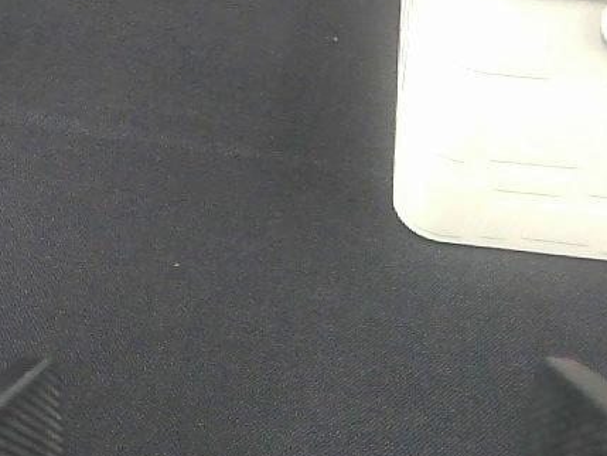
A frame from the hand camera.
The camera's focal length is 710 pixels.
How much distance lies between the spot at pixel (442,155) and the spot at pixel (403,429), point to point in millimeters? Leave out the unit.
142
How much distance lies between the spot at pixel (511,291) and the white bin at (569,106), point to point in millimeters? Leave out the unit.
130
How much distance lies between the spot at pixel (541,349) and the spot at pixel (488,2), point to point in millimeters? Leave out the unit.
199
How much distance lies between the spot at pixel (79,129) and the spot at pixel (330,449), point to point in millimeters? Leave out the unit.
280
The white bin at (569,106) and the spot at pixel (79,129): how much farther off is the second one in millimeters? Leave out the unit.
163
camera to the spot at pixel (403,429) distance pls
Measure in millimeters. Leave out the unit.
364
